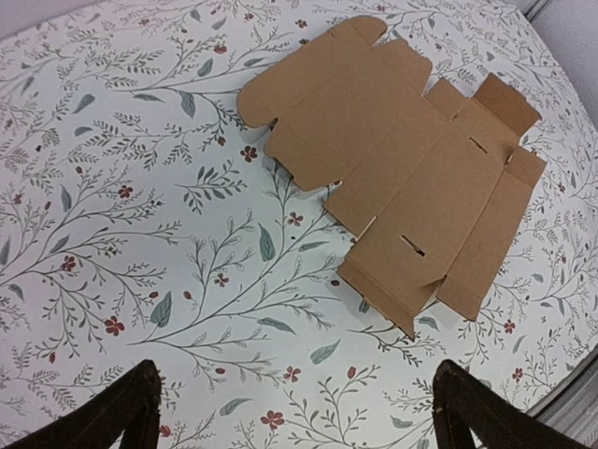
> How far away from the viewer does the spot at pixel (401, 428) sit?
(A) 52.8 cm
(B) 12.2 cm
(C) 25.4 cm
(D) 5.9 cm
C
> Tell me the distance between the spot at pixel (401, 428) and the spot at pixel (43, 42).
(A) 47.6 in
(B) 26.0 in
B
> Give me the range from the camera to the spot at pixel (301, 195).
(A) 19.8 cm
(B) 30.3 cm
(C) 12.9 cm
B
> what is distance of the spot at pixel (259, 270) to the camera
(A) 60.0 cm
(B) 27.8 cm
B
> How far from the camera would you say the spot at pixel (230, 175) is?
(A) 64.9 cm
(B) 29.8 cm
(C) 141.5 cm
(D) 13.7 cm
B
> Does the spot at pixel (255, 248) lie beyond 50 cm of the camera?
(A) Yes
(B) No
B
